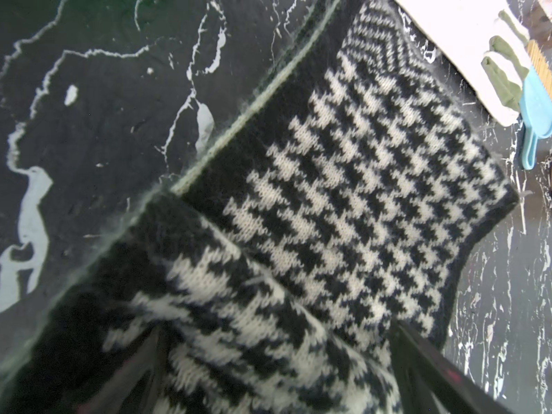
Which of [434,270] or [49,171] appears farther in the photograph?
[434,270]

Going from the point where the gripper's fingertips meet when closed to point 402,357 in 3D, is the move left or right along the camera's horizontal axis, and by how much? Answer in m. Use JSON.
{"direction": "right", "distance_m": 0.047}

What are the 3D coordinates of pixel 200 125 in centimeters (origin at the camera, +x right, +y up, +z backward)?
(-3.9, 3.9, -12.0)

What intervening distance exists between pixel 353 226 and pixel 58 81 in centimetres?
15.7

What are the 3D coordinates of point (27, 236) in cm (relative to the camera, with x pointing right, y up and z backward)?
(-9.6, -1.1, -9.2)

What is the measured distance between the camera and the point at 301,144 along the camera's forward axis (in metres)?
0.13

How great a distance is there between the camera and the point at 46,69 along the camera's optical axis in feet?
0.31

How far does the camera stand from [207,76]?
0.398 feet

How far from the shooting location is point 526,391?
28.5 cm

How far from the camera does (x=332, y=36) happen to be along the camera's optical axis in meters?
0.14

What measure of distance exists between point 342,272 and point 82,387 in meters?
0.12

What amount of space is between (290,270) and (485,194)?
0.16 metres

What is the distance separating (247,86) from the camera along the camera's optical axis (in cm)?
13.0

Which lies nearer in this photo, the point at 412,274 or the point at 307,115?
the point at 307,115

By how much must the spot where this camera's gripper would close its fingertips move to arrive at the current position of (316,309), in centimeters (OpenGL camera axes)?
(2.1, -0.6, -3.6)

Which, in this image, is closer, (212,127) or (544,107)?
(212,127)

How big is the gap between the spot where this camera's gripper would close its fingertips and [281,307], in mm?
9

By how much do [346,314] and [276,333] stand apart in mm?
63

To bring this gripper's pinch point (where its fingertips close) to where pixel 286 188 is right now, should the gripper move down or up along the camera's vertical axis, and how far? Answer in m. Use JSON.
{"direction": "up", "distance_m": 0.058}

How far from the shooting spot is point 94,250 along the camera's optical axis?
10.0 cm

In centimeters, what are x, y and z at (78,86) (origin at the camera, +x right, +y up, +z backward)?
(-8.3, 4.8, -9.9)

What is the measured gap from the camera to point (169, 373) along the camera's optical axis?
3.68 inches

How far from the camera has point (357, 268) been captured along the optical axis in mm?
144

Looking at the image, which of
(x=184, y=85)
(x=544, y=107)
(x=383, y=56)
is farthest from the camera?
(x=544, y=107)

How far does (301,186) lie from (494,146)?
0.28 m

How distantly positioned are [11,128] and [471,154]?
0.25m

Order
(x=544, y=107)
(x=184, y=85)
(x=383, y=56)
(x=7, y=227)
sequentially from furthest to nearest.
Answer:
1. (x=544, y=107)
2. (x=383, y=56)
3. (x=184, y=85)
4. (x=7, y=227)
